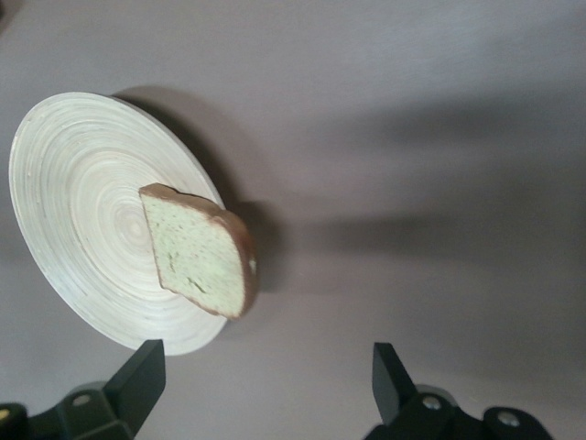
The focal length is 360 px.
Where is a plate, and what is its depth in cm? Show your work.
Pixel: (86, 148)
Opposite edges: (43, 100), (205, 344)
Size in pixels = √((205 - 43)² + (344 - 100)²) = 293 px
Physical size ≈ 29.6 cm
Distance from the camera = focal length × physical size / size in pixels = 360 × 29.6 / 293 = 36.4 cm
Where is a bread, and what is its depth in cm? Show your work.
Pixel: (202, 243)
Opposite edges: (191, 195), (218, 313)
Size in pixels = √((218 - 191)² + (313 - 195)²) = 121 px
Physical size ≈ 11.5 cm
Distance from the camera = focal length × physical size / size in pixels = 360 × 11.5 / 121 = 34.2 cm
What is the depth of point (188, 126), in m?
0.345
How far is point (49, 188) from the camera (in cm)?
41.3
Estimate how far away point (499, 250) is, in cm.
27.8
